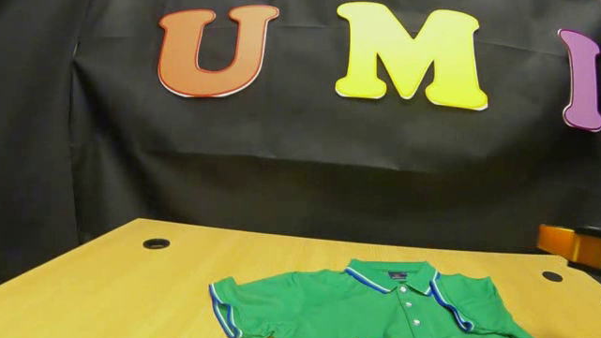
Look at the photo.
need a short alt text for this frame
A short-sleeved polo laid out on a wooden table in front of a dark backdrop with large letters.
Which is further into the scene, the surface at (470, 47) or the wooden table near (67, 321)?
the surface at (470, 47)
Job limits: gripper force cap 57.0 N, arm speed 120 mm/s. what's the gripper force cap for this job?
The gripper force cap is 57.0 N.
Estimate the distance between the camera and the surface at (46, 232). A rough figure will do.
Maybe 54 centimeters.
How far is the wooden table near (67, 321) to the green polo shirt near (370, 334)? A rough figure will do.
That's roughly 39 centimeters.
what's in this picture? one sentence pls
A collared shirt lies on a light wood table, with a black cloth and big colourful letters hanging behind it.
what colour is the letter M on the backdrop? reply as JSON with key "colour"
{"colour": "yellow"}
